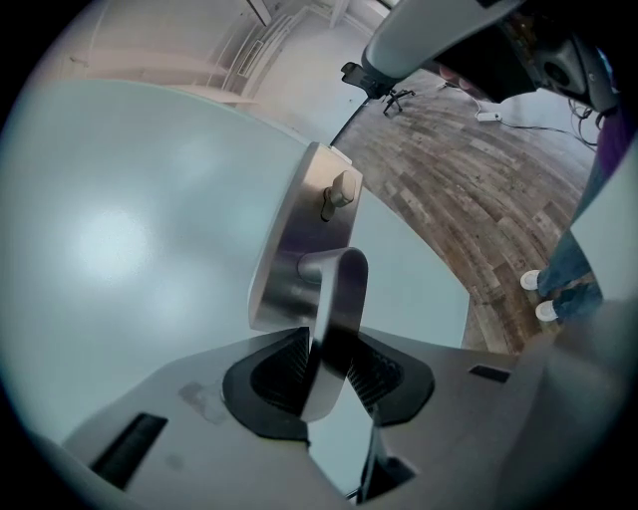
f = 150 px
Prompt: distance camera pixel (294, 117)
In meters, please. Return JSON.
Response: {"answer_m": 2.7}

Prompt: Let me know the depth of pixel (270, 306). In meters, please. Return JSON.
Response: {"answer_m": 0.1}

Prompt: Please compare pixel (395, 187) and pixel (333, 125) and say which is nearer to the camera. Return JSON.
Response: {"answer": "pixel (395, 187)"}

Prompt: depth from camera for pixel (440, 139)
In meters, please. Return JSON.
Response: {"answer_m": 1.0}

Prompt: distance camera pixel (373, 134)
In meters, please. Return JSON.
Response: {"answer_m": 2.1}

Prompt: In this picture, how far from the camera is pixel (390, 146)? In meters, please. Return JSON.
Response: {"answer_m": 1.6}

